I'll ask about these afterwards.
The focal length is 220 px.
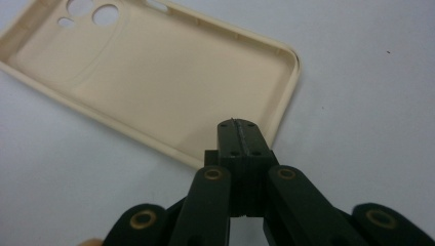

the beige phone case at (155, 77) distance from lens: 133 mm
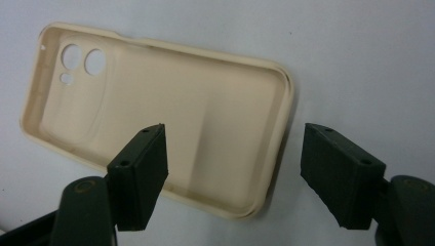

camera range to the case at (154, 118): 137 mm
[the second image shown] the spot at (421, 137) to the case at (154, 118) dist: 137 mm
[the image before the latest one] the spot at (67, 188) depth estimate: 114 mm
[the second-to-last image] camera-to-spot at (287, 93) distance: 125 mm
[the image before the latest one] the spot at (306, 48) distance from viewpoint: 140 mm
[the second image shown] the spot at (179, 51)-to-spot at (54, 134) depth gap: 27 mm
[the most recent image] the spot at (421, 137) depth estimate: 101 mm
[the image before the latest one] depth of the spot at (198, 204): 55 mm
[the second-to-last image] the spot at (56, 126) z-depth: 125 mm
